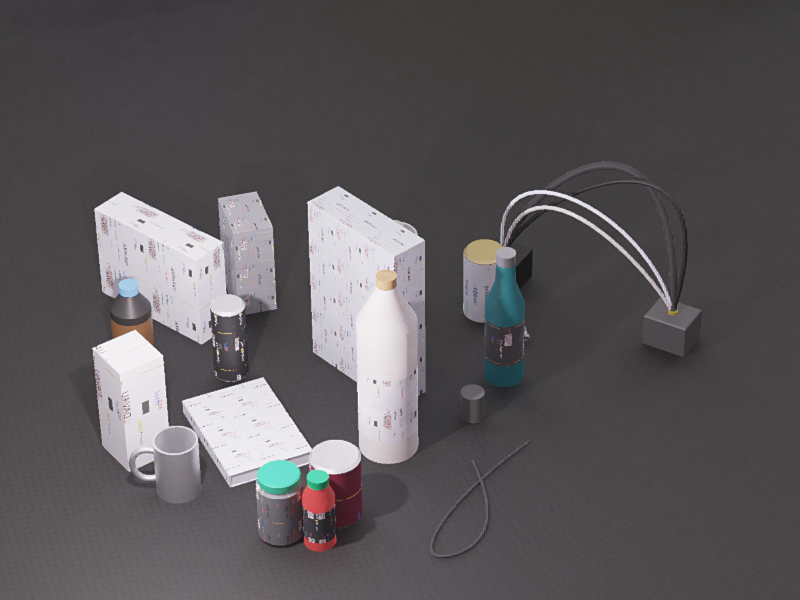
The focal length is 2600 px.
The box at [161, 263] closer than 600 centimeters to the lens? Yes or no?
yes
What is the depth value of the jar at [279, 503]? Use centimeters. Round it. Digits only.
364
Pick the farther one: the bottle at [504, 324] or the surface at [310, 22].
surface at [310, 22]
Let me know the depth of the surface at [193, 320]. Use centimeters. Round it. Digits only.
405
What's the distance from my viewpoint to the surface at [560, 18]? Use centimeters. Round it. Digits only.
486
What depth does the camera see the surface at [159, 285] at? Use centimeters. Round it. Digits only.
407
